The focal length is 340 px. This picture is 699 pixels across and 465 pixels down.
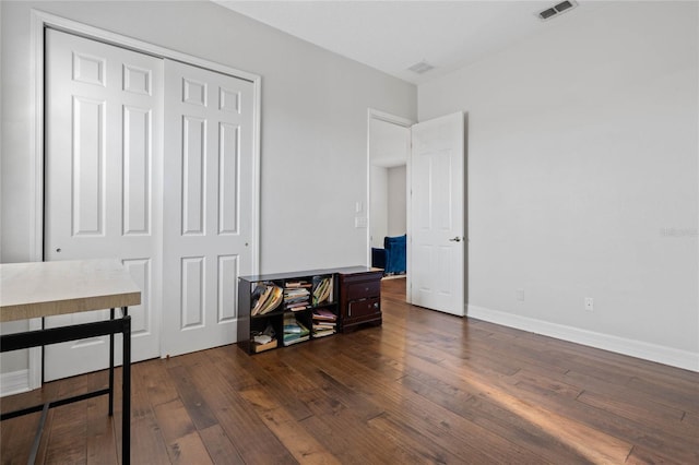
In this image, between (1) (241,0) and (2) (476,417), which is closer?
(2) (476,417)

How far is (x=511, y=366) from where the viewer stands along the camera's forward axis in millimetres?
2576

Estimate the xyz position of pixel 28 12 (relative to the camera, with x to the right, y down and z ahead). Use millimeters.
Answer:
(-2030, -1393, 2180)

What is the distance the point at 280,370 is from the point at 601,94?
350 centimetres

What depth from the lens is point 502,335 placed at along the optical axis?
3299 millimetres

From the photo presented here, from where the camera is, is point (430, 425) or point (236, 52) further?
point (236, 52)

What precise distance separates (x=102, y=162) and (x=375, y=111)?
2836 mm

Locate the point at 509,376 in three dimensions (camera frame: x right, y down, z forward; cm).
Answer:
(112, 100, 240)

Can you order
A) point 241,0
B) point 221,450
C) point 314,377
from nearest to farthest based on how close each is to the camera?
1. point 221,450
2. point 314,377
3. point 241,0

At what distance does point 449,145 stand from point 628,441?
3.15 meters

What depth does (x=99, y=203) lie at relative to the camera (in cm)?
245

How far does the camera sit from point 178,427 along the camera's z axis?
179cm

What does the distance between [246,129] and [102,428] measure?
7.78 feet

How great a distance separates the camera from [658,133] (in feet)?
8.79

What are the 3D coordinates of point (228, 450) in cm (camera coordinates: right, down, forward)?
(-56, 102, 161)

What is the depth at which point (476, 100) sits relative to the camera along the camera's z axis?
393 centimetres

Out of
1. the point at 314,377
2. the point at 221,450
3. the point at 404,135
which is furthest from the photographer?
the point at 404,135

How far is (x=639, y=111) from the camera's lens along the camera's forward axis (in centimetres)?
277

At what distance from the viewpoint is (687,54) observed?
256 centimetres

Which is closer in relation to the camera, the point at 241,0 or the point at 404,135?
the point at 241,0

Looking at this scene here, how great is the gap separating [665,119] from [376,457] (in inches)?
125

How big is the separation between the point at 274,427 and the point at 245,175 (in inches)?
82.2

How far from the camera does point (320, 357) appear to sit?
273cm
